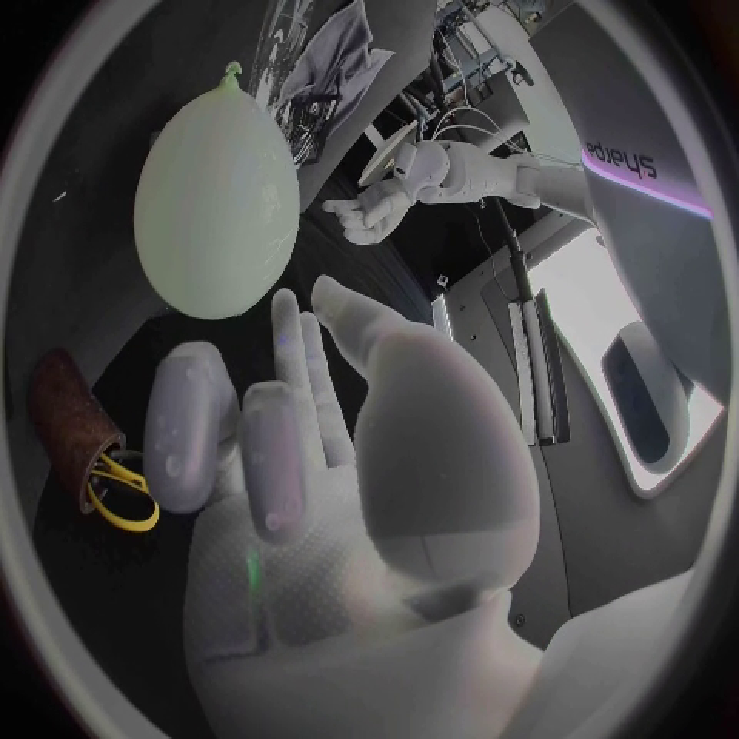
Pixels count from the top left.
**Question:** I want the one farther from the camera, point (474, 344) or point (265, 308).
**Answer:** Point (474, 344).

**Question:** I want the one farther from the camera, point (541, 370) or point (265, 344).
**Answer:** Point (265, 344).

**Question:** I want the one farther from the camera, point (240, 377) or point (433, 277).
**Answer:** Point (433, 277).

